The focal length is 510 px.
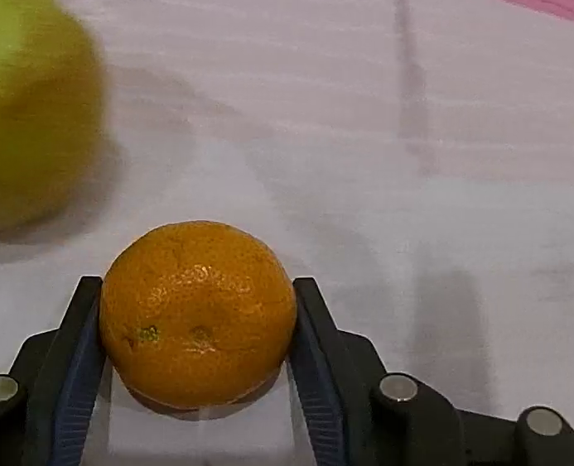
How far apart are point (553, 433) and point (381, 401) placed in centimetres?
3.1

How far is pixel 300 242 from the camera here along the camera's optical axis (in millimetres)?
144

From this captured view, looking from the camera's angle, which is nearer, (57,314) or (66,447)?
(66,447)

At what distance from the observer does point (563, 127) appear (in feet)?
0.605

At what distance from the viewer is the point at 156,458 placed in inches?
4.30

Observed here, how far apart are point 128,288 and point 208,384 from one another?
25 millimetres

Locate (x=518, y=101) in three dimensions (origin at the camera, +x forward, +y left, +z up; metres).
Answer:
(0.188, -0.096, 0.049)

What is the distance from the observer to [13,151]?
3.97 inches

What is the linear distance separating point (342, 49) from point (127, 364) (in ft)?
0.476

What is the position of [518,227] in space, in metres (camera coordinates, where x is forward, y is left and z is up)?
(0.154, -0.075, 0.000)

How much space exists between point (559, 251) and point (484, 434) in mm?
93

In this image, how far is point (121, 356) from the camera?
0.316 ft

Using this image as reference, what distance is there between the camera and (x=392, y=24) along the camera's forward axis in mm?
203

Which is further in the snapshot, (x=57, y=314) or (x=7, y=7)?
(x=57, y=314)

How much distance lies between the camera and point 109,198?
0.467 feet

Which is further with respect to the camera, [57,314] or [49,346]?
[57,314]

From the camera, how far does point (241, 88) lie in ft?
0.562

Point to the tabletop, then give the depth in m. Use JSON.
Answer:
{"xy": [489, 113], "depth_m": 0.181}
